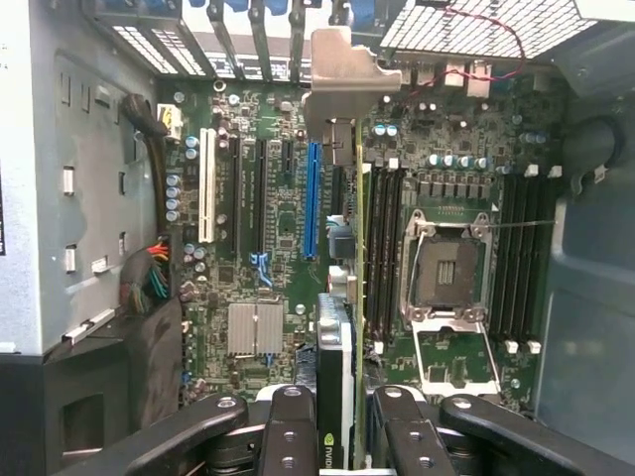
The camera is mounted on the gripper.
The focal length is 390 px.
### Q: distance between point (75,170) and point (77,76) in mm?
about 46 mm

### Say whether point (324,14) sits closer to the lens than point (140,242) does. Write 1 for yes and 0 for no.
1

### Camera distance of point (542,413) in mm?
about 338 mm

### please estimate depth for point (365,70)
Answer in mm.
about 113 mm

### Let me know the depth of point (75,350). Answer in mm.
about 185 mm

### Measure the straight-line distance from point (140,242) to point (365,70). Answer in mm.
about 223 mm

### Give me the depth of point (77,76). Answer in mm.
about 191 mm

